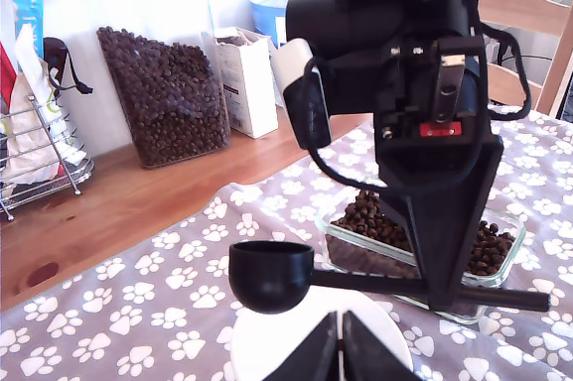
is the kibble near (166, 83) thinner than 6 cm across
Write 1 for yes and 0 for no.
0
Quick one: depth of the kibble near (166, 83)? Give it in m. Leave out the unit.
0.617
